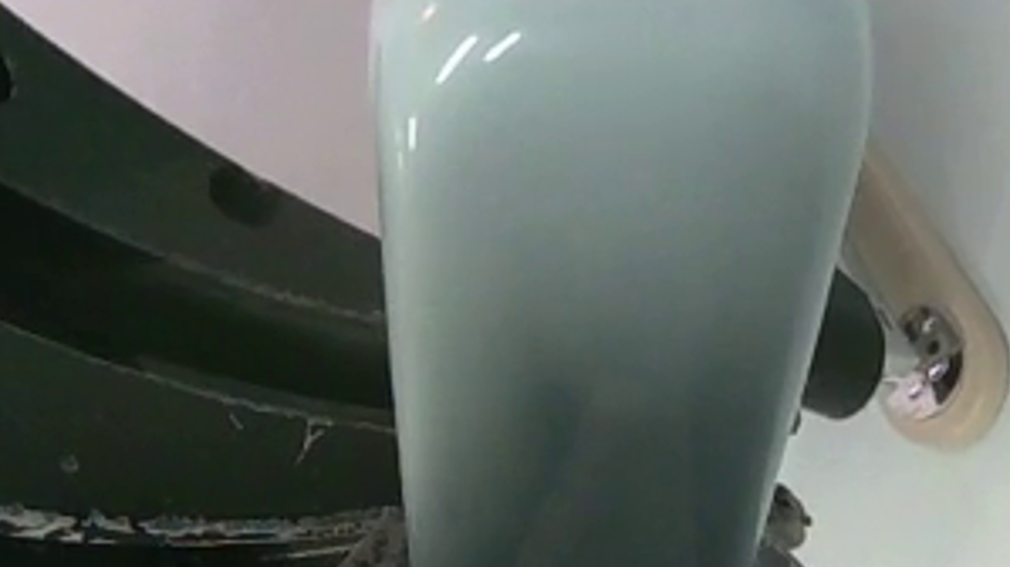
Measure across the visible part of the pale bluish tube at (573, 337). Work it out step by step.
Physical size: about 2.8 cm
Edge pixels: (393, 337), (815, 337)
Size in the image = 815 - 393 = 422 px
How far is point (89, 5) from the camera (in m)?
0.475
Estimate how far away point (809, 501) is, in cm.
37.3
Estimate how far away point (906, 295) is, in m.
0.333
